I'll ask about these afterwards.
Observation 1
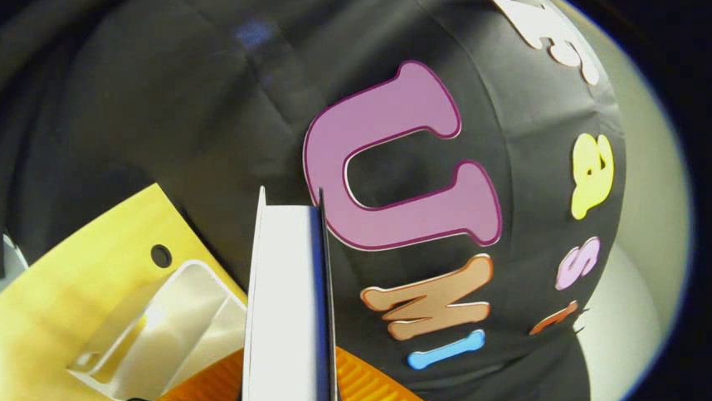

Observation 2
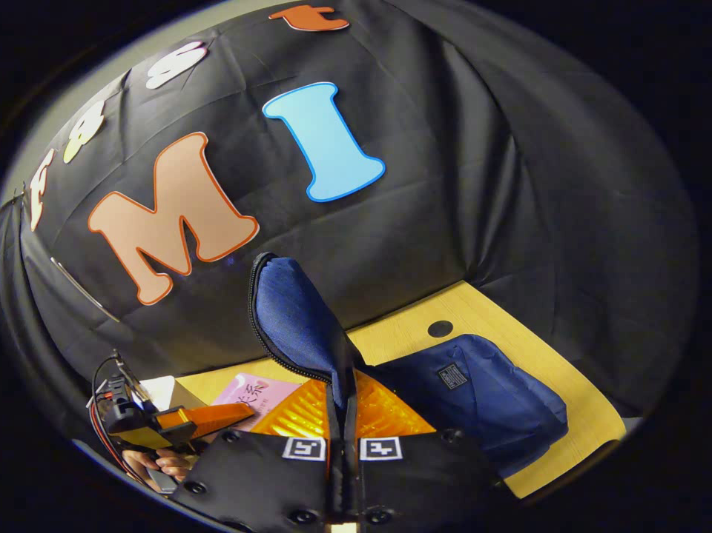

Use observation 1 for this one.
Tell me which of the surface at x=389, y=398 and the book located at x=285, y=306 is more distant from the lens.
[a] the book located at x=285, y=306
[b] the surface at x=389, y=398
a

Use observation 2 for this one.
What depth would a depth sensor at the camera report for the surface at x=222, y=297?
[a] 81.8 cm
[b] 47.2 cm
b

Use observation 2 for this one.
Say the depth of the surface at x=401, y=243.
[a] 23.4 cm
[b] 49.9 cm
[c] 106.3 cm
b

